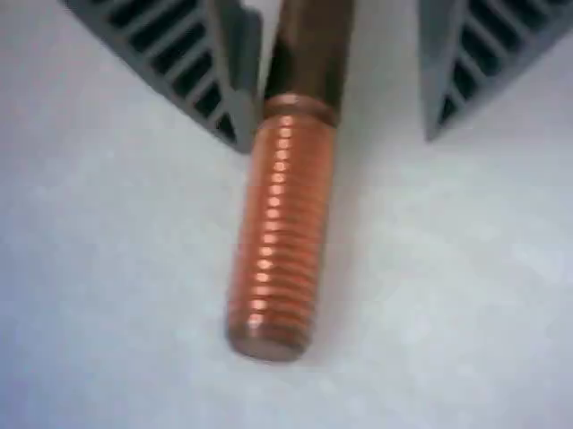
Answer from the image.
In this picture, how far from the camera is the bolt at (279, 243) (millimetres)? Roughly 97 mm from the viewpoint.
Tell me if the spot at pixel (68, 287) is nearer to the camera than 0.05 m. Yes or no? No.
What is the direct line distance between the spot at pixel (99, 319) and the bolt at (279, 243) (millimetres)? It's about 77 mm.
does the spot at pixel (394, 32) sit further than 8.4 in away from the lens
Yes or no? No.
